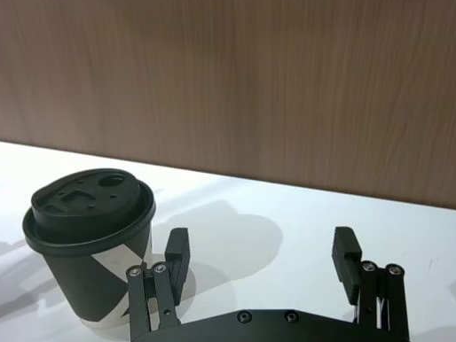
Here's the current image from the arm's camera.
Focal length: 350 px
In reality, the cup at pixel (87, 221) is 3 inches wide.
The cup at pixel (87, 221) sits 9 inches from the camera.
